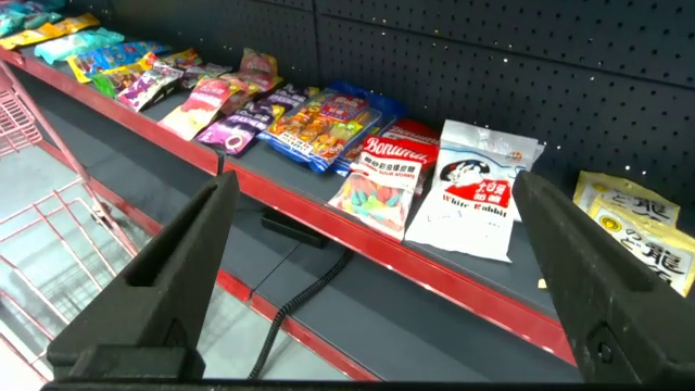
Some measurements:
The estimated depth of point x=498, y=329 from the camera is 82.6 centimetres.
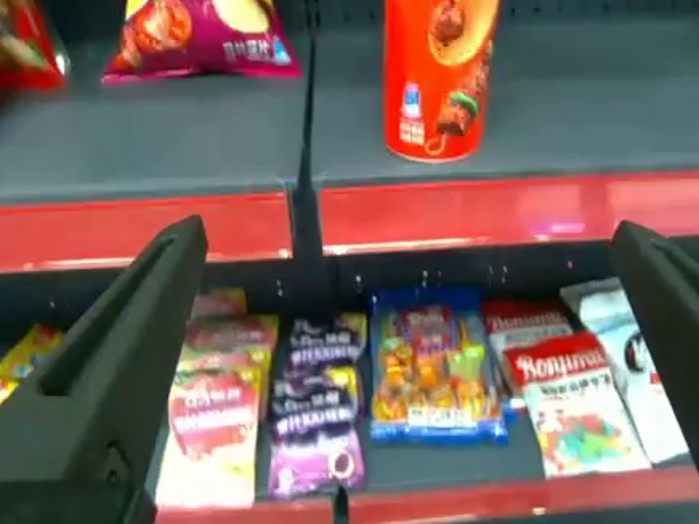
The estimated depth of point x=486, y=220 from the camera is 31.3 centimetres.
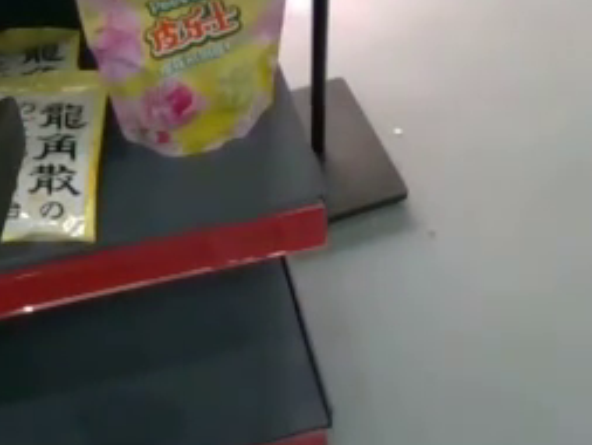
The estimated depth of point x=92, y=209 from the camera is 66.5 centimetres.
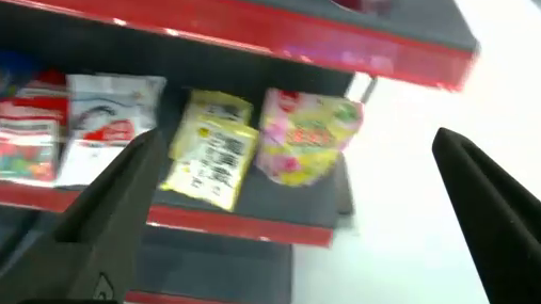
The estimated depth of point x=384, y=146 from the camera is 148.0 centimetres.
